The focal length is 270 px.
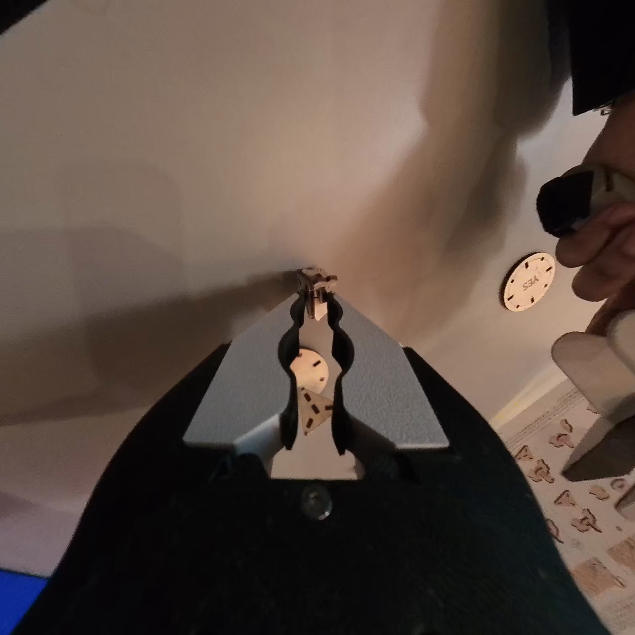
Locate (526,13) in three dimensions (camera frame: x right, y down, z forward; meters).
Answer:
(0.112, -0.163, 0.143)

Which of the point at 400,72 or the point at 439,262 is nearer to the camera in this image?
the point at 400,72

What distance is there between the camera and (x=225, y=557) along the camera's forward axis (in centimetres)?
4.3

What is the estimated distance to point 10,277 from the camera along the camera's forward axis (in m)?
0.125

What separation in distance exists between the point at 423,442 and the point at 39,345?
0.188 meters

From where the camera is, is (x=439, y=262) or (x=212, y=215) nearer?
(x=212, y=215)

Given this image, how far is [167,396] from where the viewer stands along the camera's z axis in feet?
0.246

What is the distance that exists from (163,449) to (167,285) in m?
0.108

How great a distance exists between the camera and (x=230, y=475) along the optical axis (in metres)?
0.062

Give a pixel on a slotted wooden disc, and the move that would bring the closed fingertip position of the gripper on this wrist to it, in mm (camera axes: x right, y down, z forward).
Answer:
(309, 372), offset (-6, 55, 44)

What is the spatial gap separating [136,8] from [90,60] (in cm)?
2.7

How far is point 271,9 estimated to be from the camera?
11.3 cm

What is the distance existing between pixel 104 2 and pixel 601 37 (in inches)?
8.55

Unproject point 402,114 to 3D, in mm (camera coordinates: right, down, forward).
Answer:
(47, -111, 146)

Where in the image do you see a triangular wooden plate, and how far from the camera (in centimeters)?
[314, 410], 18.7 centimeters

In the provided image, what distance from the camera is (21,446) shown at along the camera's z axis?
0.160 m

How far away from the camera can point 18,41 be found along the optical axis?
0.097 meters

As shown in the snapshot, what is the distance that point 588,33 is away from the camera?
131mm
